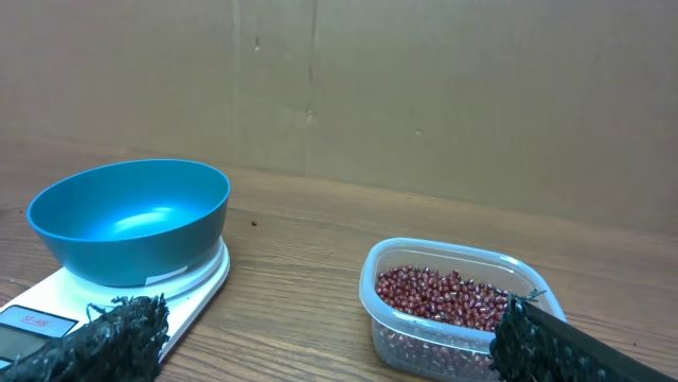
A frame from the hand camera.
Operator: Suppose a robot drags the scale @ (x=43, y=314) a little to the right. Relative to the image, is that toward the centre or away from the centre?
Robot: toward the centre
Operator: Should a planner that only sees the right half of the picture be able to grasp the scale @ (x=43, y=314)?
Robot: no
